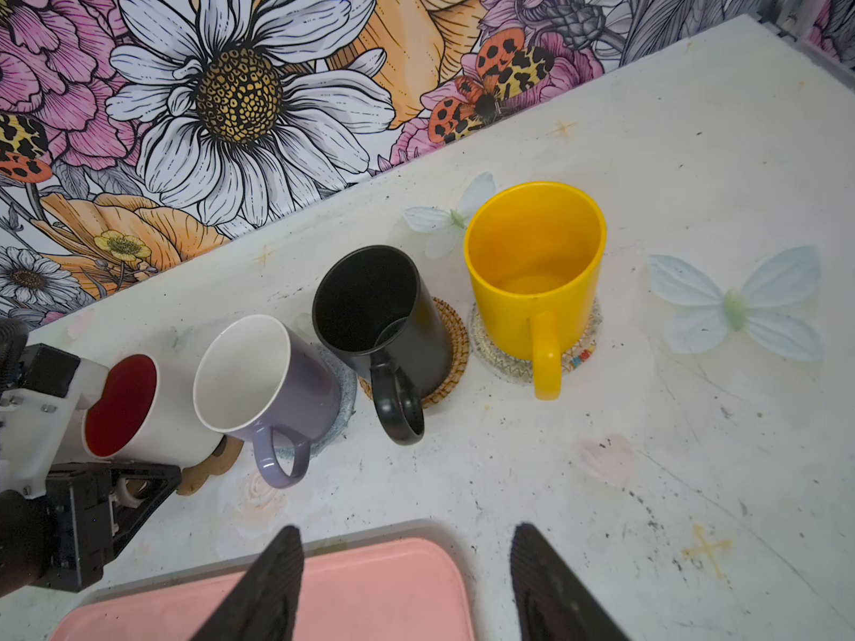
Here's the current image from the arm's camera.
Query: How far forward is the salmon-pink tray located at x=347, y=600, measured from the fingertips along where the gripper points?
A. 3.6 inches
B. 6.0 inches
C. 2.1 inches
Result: A
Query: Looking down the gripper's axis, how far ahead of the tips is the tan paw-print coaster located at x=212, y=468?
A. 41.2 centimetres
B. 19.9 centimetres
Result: B
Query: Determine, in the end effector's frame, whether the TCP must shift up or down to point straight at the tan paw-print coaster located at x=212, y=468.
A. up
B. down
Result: B
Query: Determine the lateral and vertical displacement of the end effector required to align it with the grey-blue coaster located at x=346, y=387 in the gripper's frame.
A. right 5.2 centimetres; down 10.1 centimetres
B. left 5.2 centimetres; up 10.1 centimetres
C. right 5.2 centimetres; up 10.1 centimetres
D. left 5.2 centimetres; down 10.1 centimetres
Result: D
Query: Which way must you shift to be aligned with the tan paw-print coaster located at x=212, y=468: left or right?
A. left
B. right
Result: A
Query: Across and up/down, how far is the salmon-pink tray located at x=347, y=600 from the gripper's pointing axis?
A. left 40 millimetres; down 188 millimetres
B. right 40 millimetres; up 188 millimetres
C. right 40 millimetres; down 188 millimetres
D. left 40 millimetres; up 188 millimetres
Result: A
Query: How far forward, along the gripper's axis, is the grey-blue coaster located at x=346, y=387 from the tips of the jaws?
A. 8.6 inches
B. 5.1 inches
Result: A
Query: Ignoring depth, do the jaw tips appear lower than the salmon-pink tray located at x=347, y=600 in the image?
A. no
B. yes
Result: A
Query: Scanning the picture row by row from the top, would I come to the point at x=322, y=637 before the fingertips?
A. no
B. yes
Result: A
